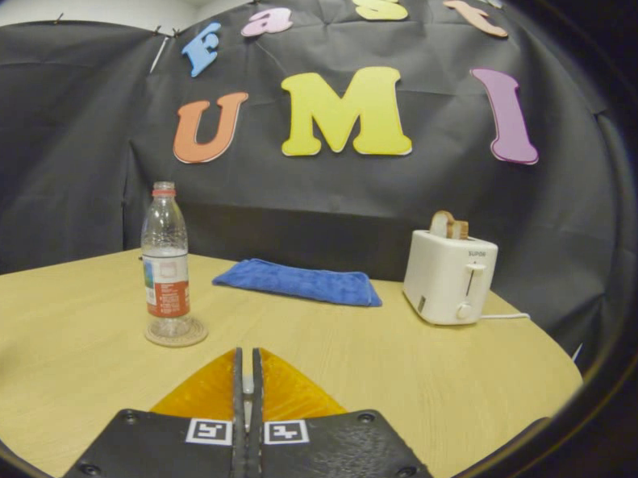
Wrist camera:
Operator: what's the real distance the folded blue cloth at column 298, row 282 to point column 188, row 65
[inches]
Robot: Close to 45.2 in.
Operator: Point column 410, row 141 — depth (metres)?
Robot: Roughly 0.579 m from the viewpoint.
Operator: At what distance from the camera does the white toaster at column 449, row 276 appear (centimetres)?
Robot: That's 38.6 cm.
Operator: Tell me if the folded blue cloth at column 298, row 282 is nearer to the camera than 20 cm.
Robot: no
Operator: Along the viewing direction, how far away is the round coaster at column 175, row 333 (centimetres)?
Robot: 28.0 cm.
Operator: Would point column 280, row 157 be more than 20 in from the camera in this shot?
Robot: yes
